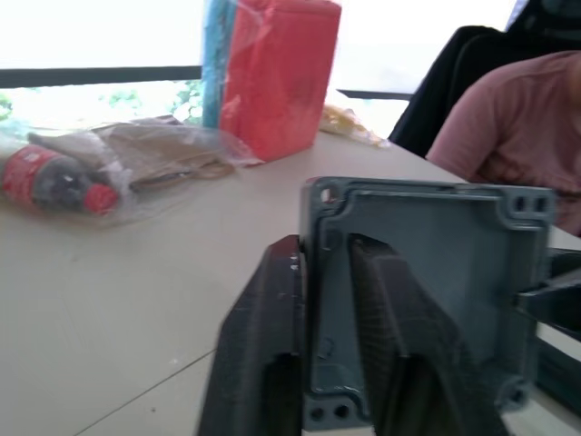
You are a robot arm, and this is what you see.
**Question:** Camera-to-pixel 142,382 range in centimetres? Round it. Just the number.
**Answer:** 24

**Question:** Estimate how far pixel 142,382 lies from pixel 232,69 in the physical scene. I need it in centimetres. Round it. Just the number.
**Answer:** 37

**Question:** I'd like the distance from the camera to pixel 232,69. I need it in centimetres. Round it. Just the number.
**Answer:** 45

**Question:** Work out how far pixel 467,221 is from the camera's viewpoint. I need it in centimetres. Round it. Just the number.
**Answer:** 11

